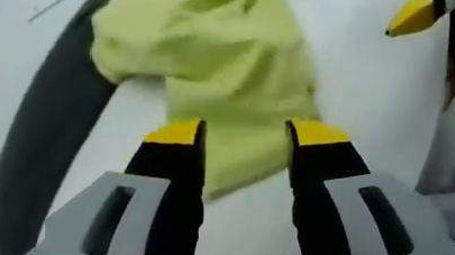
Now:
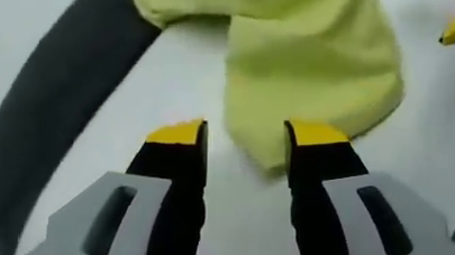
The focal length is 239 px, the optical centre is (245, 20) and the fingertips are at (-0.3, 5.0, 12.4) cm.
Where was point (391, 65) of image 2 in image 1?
[300, 111]
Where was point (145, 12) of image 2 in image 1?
[103, 70]
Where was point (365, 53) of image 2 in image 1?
[277, 104]
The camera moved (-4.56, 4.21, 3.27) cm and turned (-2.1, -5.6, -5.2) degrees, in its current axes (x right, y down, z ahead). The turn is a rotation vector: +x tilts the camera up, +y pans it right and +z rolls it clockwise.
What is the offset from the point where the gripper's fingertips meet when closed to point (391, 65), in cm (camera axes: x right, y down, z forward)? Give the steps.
Match in image 1: (300, 111)
Lens distortion: too large to triangulate
Depth ≈ 15.0 cm
Right of the camera ≈ 10.8 cm
Down from the camera ≈ 3.4 cm
From the fingertips = (right, down, depth) − fingertips = (10.8, 3.4, 15.0) − (-0.3, 5.0, 12.4) = (11.1, -1.6, 2.6) cm
Between the fingers? no
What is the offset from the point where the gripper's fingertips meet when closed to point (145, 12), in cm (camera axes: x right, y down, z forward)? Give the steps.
Match in image 1: (103, 70)
Lens distortion: too large to triangulate
Depth ≈ 21.5 cm
Right of the camera ≈ -9.6 cm
Down from the camera ≈ -0.7 cm
From the fingertips = (right, down, depth) − fingertips = (-9.6, -0.7, 21.5) − (-0.3, 5.0, 12.4) = (-9.3, -5.7, 9.1) cm
Between the fingers? no
